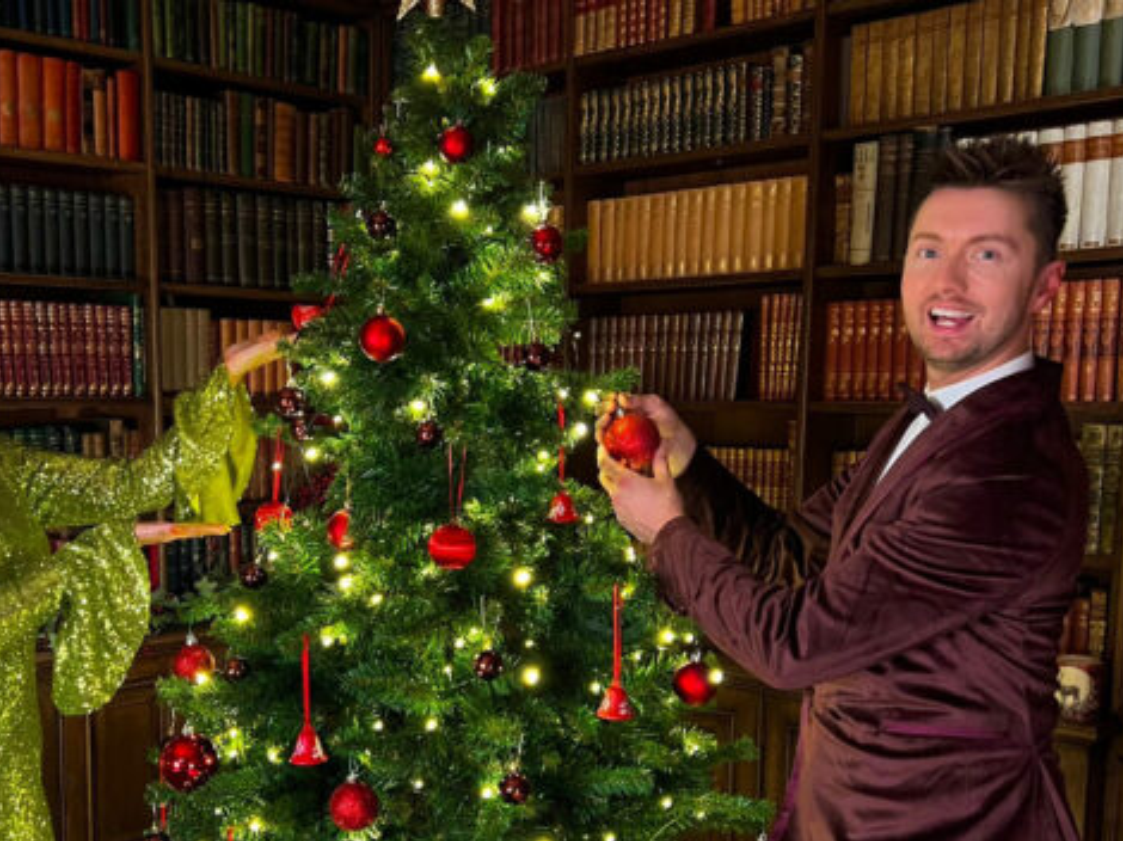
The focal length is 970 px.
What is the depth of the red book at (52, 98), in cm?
276.1
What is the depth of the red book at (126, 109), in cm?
288.1
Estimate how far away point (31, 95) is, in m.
2.71
